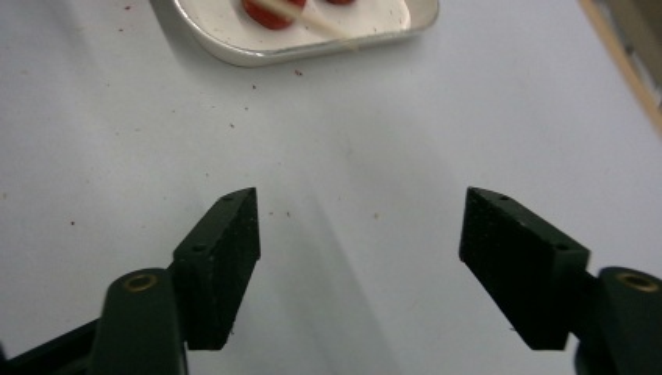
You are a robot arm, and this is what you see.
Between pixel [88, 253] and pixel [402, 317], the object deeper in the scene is pixel [402, 317].
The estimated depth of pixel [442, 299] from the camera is 162 millimetres.
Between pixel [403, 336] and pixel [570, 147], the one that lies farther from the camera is pixel [570, 147].
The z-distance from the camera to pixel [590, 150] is 253 millimetres.
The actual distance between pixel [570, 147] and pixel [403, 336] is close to 194 millimetres.
